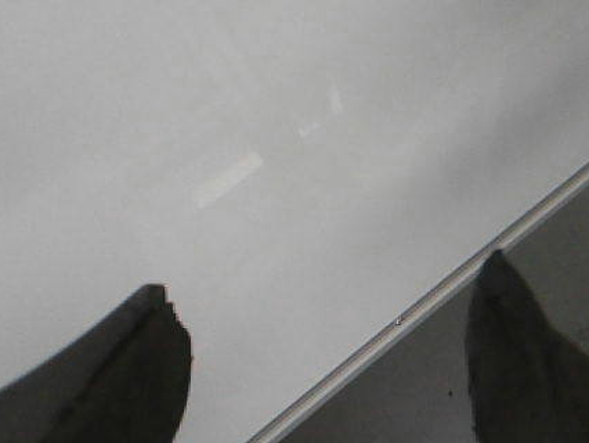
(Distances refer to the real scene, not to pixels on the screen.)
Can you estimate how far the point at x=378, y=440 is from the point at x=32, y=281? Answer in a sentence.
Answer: The straight-line distance between the point at x=32, y=281 and the point at x=378, y=440 is 0.857m.
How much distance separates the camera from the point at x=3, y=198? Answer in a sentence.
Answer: The distance between the camera and the point at x=3, y=198 comes out to 0.260m.
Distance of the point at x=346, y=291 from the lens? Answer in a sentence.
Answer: Looking through the camera, the point at x=346, y=291 is about 0.383m away.
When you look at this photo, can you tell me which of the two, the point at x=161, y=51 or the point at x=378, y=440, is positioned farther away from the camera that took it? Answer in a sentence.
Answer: In this photo, of the point at x=161, y=51 and the point at x=378, y=440, the more distant one is the point at x=378, y=440.
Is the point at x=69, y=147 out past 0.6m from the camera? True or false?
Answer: False
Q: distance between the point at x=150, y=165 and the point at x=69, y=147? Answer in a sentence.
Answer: The point at x=69, y=147 lies at a distance from the point at x=150, y=165 of about 0.033m.
